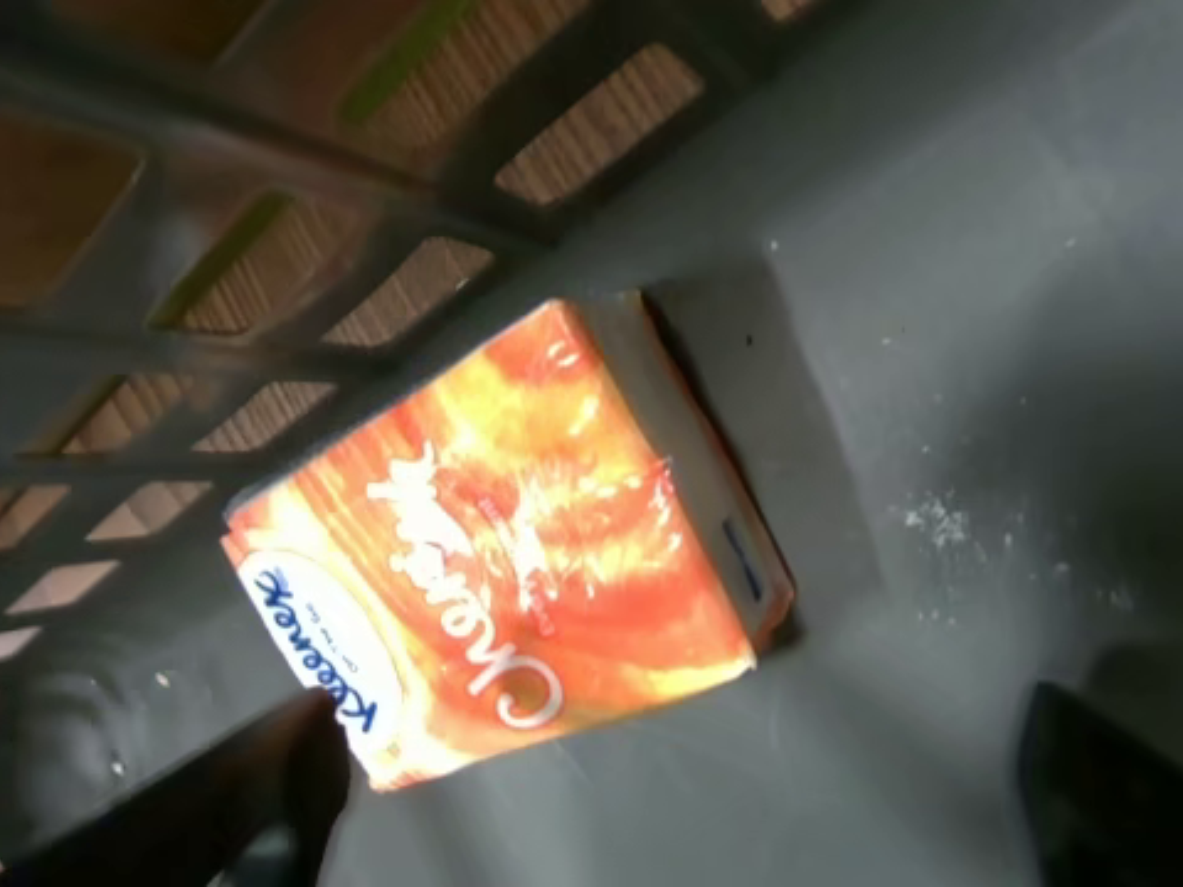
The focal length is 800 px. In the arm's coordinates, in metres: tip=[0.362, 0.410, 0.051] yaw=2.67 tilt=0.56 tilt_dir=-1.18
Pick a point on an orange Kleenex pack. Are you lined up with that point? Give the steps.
Orange Kleenex pack: pixel (501, 543)
Going straight down, the gripper lands at: (761, 650)
Gap right in the picture ≈ -0.020 m
Gap up in the picture ≈ 0.021 m
Picture right, in the arm's axes = (cos(yaw), sin(yaw)) = (cos(2.67), sin(2.67)) = (-0.891, 0.454)
Picture up, in the arm's axes = (-sin(yaw), cos(yaw)) = (-0.454, -0.891)
Move = gap right · picture right + gap up · picture up = -0.020 · (-0.891, 0.454) + 0.021 · (-0.454, -0.891) = (0.008, -0.028) m
Target = tip + move = (0.362, 0.410) + (0.008, -0.028) = (0.370, 0.382) m
Distance to move = √(0.008² + (-0.028)²) = 0.029 m
Lined up (within 0.02 m)? 0.029 ≥ 0.02, so no
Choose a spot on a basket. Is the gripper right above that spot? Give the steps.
Basket: pixel (1176, 294)
Going straight down, the gripper lands at: (761, 650)
Gap right in the picture ≈ 0.051 m
Gap up in the picture ≈ 0.052 m
Picture right, in the arm's axes = (cos(yaw), sin(yaw)) = (cos(2.67), sin(2.67)) = (-0.891, 0.454)
Picture up, in the arm's axes = (-sin(yaw), cos(yaw)) = (-0.454, -0.891)
Move = gap right · picture right + gap up · picture up = 0.051 · (-0.891, 0.454) + 0.052 · (-0.454, -0.891) = (-0.069, -0.023) m
Target = tip + move = (0.362, 0.410) + (-0.069, -0.023) = (0.293, 0.387) m
Distance to move = √((-0.069)² + (-0.023)²) = 0.073 m
Lined up (within 0.02 m)? 0.073 ≥ 0.02, so no
